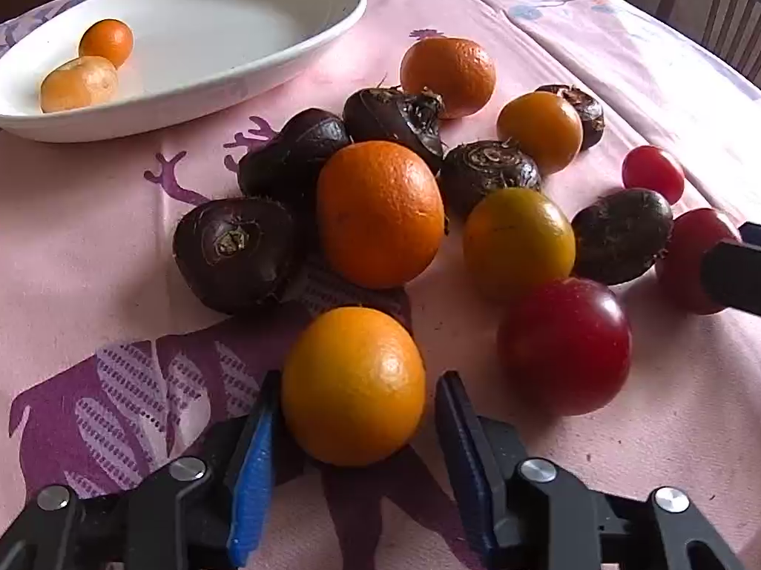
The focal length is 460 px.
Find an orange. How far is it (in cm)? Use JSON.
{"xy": [352, 382], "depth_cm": 9.8}
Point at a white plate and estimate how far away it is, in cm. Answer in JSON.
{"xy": [220, 34], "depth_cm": 27.7}
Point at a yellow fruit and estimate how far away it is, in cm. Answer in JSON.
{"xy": [517, 238], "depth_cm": 12.9}
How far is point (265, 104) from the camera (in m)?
0.218
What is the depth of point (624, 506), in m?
0.070
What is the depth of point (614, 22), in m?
0.316
